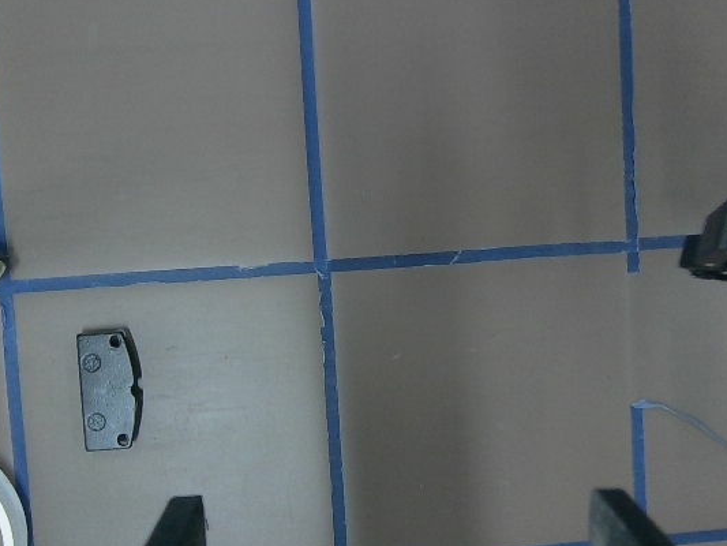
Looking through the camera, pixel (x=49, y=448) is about 0.476 m away.
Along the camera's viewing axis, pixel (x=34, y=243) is 0.469 m out.
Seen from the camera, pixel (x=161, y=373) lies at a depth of 0.480 m.
